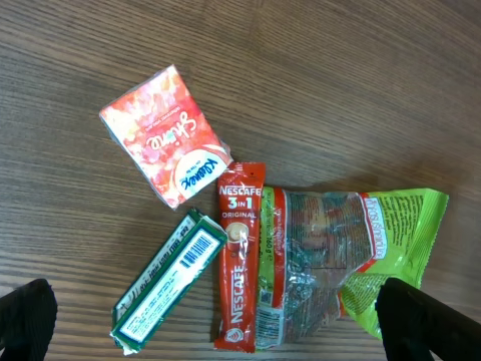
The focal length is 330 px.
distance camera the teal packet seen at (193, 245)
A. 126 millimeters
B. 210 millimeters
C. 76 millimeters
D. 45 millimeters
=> B
